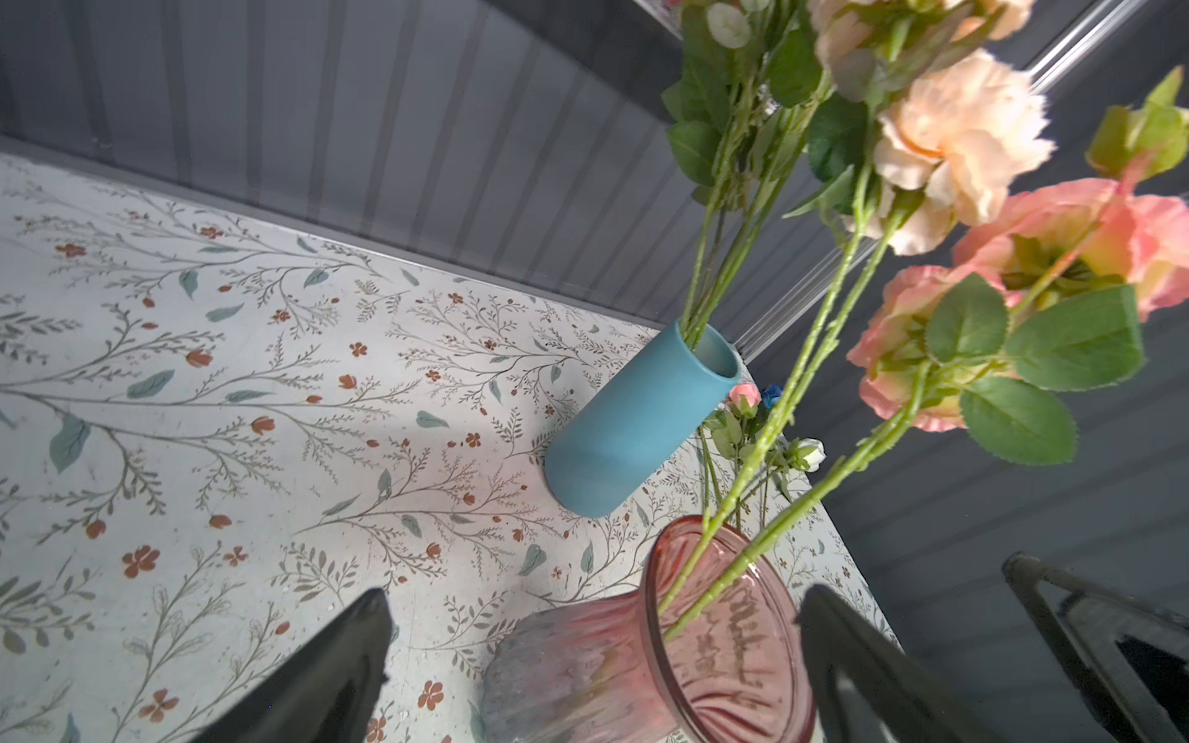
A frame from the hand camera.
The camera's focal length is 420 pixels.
Pushing the cream rose @ (960, 143) from its right side in the image, would it travel toward the edge or the middle of the photo? Format: JSON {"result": "the middle"}
Which side of the photo, bottom or top, should a crop start from so that the pink vase @ (584, 679) disappears before the coral-pink bloom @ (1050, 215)? Format: JSON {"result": "bottom"}
If this were one lens of a stereo pair, which would show the larger disparity between left and right images: the blue vase @ (621, 437) or the coral-pink bloom? Format: JSON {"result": "the coral-pink bloom"}
Approaching the blue vase @ (621, 437) to sweep it over to the coral-pink bloom: come at it from the right or left, in camera terms? Format: JSON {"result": "left"}
With y measured upward from the image's bottom edge, which of the cream rose @ (960, 143) or the pink vase @ (584, 679) comes first when sorting by y descending? Format: JSON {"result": "the cream rose"}
If the blue vase @ (621, 437) tows the coral-pink bloom behind it, which way is the pair heading in the image, left or right? Format: JSON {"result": "left"}
